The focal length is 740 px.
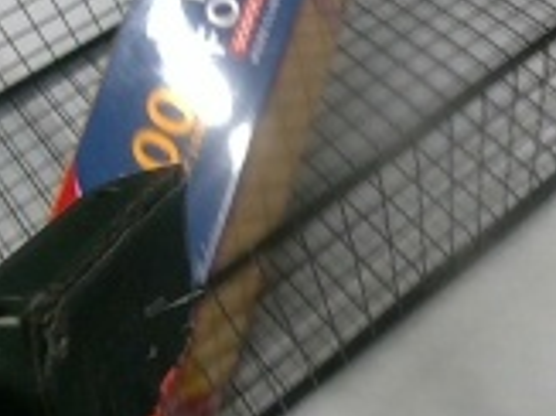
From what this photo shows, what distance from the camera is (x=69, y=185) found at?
227mm

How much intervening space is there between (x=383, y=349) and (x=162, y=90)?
0.12m

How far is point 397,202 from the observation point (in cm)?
29.6

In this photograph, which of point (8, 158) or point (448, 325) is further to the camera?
point (8, 158)

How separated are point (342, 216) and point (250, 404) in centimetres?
7.9

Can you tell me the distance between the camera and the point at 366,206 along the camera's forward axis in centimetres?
29.9

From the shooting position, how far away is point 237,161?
0.22 metres

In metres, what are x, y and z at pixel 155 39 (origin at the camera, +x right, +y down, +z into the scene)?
(-0.035, -0.050, 0.225)

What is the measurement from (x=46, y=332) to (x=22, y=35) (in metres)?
0.36

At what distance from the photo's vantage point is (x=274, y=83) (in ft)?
0.71

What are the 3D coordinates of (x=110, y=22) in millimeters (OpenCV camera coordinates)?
(-81, -93, 384)

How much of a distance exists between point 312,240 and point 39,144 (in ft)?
0.44

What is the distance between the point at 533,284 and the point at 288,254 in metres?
0.10

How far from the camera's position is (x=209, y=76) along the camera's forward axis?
22.0 centimetres

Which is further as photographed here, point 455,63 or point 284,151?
point 455,63

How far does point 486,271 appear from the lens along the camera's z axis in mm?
274

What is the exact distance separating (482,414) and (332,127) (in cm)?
13.7

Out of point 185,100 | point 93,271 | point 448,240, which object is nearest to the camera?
point 93,271

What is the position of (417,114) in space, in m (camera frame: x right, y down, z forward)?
(0.061, -0.041, 0.317)

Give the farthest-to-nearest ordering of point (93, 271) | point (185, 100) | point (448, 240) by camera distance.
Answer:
1. point (448, 240)
2. point (185, 100)
3. point (93, 271)

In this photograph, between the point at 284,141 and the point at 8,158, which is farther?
the point at 8,158

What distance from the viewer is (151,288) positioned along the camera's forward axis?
0.257 ft

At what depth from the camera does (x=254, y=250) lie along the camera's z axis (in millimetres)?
213
